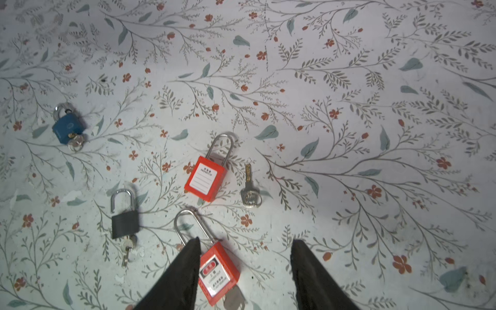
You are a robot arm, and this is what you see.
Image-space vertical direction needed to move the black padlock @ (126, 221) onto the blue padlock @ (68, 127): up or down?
up

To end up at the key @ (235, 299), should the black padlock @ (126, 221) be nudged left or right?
right

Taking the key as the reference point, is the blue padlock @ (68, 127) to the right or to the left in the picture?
left

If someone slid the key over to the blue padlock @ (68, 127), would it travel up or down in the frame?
up

